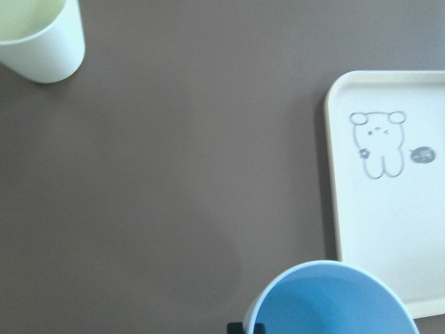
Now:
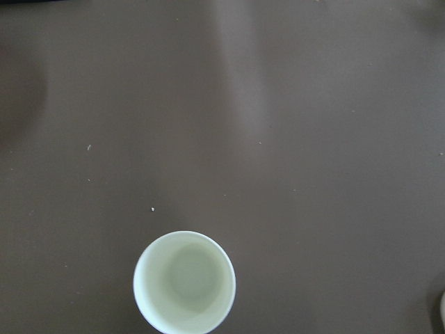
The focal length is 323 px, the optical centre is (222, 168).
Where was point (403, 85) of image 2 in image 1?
out of view
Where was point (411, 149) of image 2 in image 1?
out of view
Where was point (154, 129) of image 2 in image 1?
out of view
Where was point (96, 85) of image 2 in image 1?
out of view
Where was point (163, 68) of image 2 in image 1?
out of view
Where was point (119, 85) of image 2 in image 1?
out of view
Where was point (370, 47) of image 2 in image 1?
out of view
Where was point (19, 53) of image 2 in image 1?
out of view
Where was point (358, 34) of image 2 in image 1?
out of view
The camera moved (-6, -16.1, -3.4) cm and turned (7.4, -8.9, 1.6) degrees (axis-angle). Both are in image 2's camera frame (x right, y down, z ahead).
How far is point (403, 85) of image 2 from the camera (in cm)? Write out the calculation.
Match in image 1: out of view, so can't triangulate
Depth by eye ≈ 39.4 cm
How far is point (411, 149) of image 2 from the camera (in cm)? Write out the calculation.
Match in image 1: out of view, so can't triangulate
Depth by eye ≈ 37.1 cm
